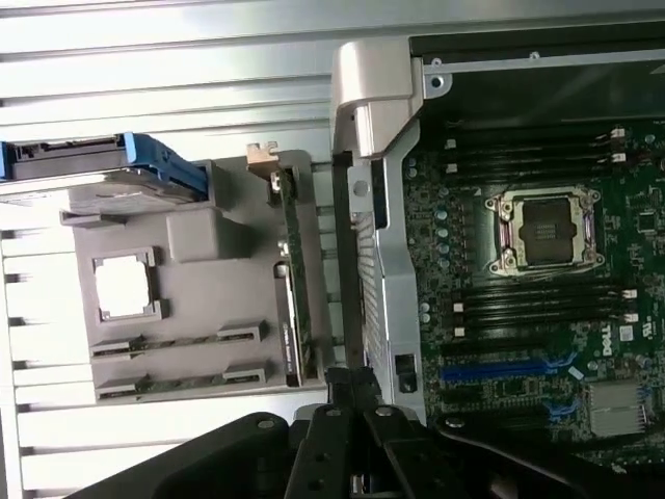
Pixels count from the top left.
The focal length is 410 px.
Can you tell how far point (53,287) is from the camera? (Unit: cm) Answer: Close to 37.0 cm.
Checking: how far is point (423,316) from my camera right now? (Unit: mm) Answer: Point (423,316) sits about 351 mm away.
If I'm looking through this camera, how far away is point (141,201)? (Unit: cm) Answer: 29.0 cm or so.
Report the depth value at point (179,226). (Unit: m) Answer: It's roughly 0.228 m from the lens.
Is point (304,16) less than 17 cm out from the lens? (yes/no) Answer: no
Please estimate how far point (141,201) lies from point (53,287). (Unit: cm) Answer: About 15.9 cm, straight-line.
